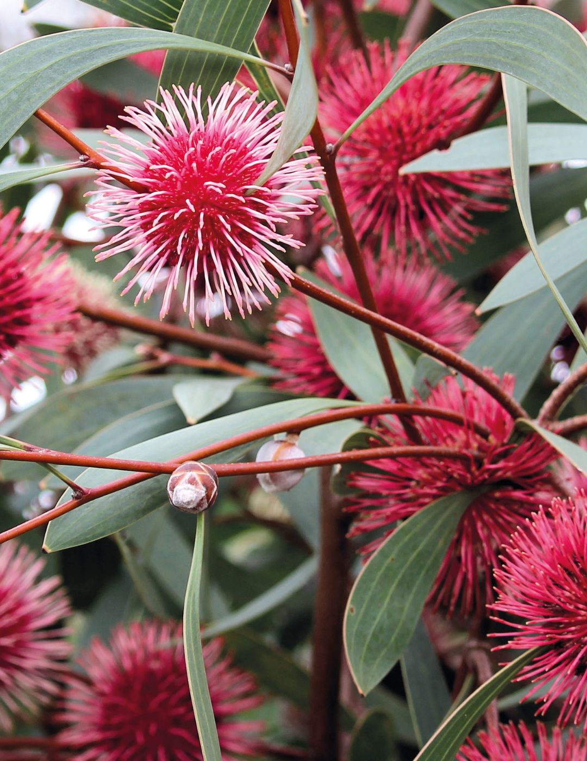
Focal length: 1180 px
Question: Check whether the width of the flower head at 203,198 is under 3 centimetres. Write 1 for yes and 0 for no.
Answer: 0

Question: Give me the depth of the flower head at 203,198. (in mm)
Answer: 248 millimetres, roughly.

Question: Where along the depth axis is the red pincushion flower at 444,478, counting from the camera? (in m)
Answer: 0.292 metres or so.

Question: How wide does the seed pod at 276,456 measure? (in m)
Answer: Somewhere near 0.011 metres.

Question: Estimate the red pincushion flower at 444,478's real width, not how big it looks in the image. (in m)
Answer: Around 0.050 metres across.

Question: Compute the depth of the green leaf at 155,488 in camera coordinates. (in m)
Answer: The camera is 0.262 metres from the green leaf at 155,488.

